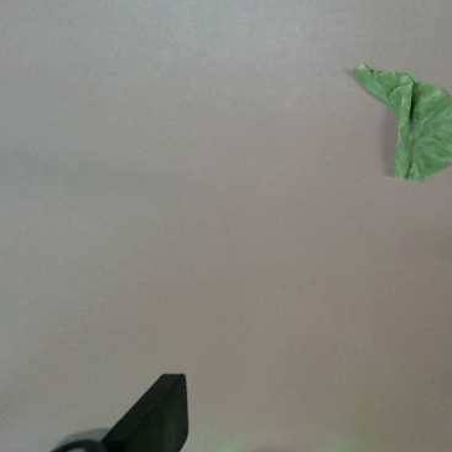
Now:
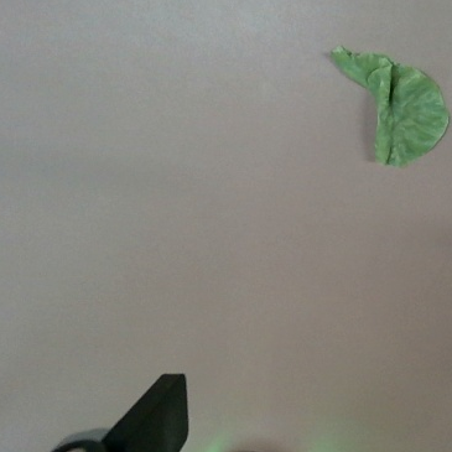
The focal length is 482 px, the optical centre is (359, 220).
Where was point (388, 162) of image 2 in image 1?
[407, 177]
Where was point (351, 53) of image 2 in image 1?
[373, 71]
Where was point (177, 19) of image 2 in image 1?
[206, 34]
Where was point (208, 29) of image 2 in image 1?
[235, 44]
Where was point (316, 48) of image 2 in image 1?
[339, 65]
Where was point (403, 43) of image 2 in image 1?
[424, 62]
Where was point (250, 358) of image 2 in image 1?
[265, 367]
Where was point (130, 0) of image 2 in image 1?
[161, 16]
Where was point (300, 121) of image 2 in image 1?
[321, 136]
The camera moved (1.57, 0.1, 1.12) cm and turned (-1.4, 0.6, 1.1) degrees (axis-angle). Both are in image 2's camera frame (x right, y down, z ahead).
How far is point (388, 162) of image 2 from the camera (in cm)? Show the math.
Match in image 1: (407, 177)
Lens distortion: small
Without the rotation = (407, 177) rotated by (1.4, -0.6, -1.1) degrees = (401, 164)
Parallax in x = 401 - 388 = 13 px
Pixels from centre = 401 - 359 = 42 px
Depth = (focal length * move right - pixels from centre * move ahead) / parallax = (482 * 1.57 - 42 * 1.12) / 13 = (756.74 - 47.04) / 13 = 709.7 / 13 = 54.6 cm
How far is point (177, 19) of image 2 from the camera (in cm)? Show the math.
Match in image 1: (206, 34)
Lens distortion: small
Without the rotation = (206, 34) rotated by (1.4, -0.6, -1.1) degrees = (195, 23)
Parallax in x = 195 - 177 = 18 px
Pixels from centre = 195 - 359 = -164 px
Depth = (focal length * move right - pixels from centre * move ahead) / parallax = (482 * 1.57 - (-164) * 1.12) / 18 = (756.74 - (-183.68)) / 18 = 940.42 / 18 = 52.2 cm
